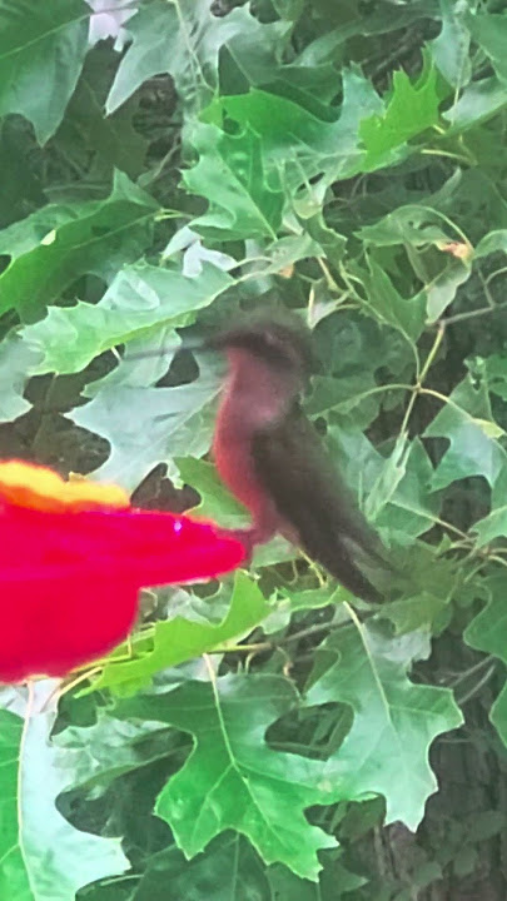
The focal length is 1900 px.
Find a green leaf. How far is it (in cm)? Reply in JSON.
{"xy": [238, 770], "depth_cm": 53.9}
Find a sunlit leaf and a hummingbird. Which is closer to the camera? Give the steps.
Sunlit leaf: pixel (383, 720), depth ≈ 55.9 cm
Hummingbird: pixel (286, 451), depth ≈ 39.7 cm
Comparison: 39.7 < 55.9
Closer to the camera: hummingbird
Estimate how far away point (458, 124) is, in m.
0.544
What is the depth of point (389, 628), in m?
0.579
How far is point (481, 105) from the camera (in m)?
0.543
